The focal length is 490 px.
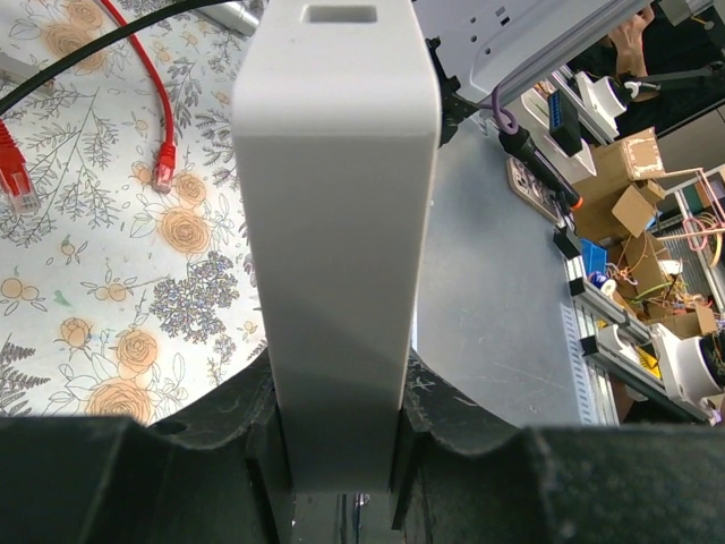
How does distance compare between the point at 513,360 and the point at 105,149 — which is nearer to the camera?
the point at 105,149

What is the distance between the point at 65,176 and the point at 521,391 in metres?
0.546

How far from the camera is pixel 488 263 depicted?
2.263ft

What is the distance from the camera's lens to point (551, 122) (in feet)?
3.097

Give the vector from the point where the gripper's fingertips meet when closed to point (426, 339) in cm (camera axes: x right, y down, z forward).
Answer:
(7.6, 5.3, 38.5)

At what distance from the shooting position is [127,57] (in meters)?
0.414

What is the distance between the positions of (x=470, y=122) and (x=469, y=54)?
405 millimetres

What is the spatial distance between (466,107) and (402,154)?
462mm

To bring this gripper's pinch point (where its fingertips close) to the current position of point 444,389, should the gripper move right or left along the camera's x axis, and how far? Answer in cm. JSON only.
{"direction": "right", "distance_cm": 2.3}

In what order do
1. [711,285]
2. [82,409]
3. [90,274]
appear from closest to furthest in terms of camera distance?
[82,409]
[90,274]
[711,285]

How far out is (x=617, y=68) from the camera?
1.442 metres

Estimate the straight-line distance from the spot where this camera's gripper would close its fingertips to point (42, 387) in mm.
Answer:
227

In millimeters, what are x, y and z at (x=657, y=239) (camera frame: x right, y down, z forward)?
(2108, -230, 3520)

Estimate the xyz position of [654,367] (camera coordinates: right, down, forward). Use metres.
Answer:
(0.560, 0.184, 0.944)

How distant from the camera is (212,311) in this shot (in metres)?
0.373

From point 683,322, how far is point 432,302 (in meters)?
3.010

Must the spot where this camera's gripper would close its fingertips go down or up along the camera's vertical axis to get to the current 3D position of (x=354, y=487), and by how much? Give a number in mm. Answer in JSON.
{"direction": "down", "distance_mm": 31}

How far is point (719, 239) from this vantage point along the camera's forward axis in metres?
3.573

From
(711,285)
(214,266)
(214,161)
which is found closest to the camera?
(214,266)

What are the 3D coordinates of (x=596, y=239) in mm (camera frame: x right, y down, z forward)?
(1588, -219, 3345)

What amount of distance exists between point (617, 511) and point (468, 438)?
4.1 centimetres

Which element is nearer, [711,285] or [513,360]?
[513,360]

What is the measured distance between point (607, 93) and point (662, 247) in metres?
2.612

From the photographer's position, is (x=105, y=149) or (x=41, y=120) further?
(x=105, y=149)

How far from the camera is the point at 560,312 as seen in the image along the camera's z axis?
0.784 meters

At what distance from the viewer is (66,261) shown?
31.4 centimetres

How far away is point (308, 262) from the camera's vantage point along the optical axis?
6.9 centimetres
